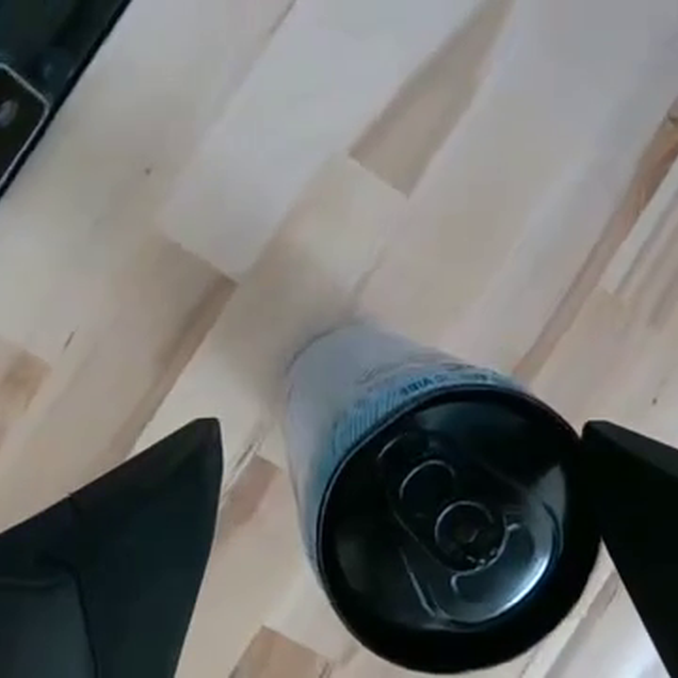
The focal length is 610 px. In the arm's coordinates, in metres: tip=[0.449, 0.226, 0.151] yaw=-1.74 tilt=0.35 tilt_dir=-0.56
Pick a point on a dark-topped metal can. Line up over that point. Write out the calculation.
Dark-topped metal can: pixel (449, 530)
Where the gripper would land: (419, 442)
Offset right in the picture ~ 0.004 m
Offset up in the picture ~ -0.013 m
Picture right, in the arm's axes = (cos(yaw), sin(yaw)) = (cos(-1.74), sin(-1.74)) = (-0.168, -0.986)
Picture up, in the arm's axes = (-sin(yaw), cos(yaw)) = (0.986, -0.168)
Move = offset right * picture right + offset up * picture up = 0.004 * (-0.168, -0.986) + (-0.013) * (0.986, -0.168) = (-0.013, -0.002) m
Target = tip + move = (0.449, 0.226) + (-0.013, -0.002) = (0.436, 0.224) m
Distance to move = sqrt((-0.013)**2 + (-0.002)**2) = 0.013 m
Lined up already (within 0.02 m)? 0.013 < 0.02, so yes
